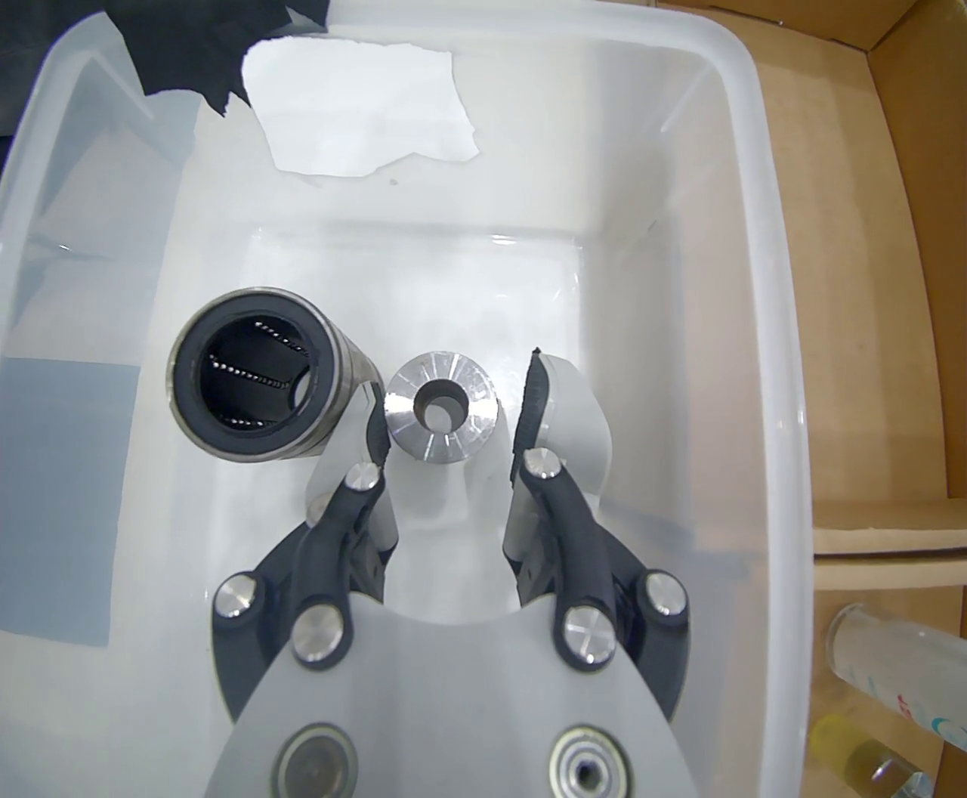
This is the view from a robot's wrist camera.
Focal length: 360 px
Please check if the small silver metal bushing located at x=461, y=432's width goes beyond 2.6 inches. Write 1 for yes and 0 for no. 0
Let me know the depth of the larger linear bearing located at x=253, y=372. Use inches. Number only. 4.9
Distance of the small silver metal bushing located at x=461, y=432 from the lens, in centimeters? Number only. 12.0
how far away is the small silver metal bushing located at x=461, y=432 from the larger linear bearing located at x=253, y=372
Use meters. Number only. 0.075
